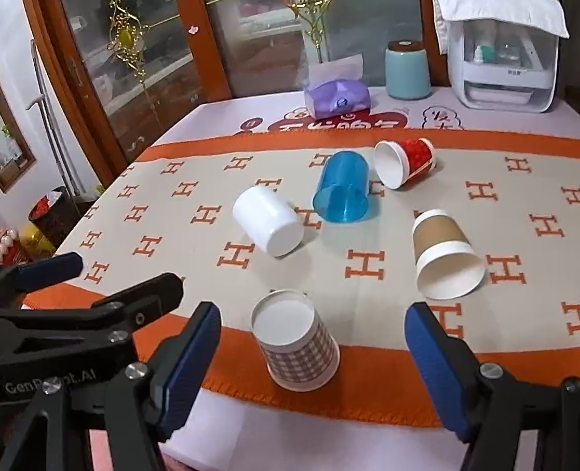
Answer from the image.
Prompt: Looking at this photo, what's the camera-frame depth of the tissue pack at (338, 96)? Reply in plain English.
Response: The camera is 64.6cm from the tissue pack at (338, 96).

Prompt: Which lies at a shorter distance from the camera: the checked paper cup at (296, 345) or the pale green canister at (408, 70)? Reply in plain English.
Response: That's the checked paper cup.

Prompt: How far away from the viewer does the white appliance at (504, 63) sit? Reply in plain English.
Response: Estimated at 48.6cm.

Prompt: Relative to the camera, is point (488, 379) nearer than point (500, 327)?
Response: yes

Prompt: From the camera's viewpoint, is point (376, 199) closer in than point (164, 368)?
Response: no

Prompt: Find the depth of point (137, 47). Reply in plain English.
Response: I'd say 91.0cm.

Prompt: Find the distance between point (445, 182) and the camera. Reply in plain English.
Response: It's about 44.0cm away.

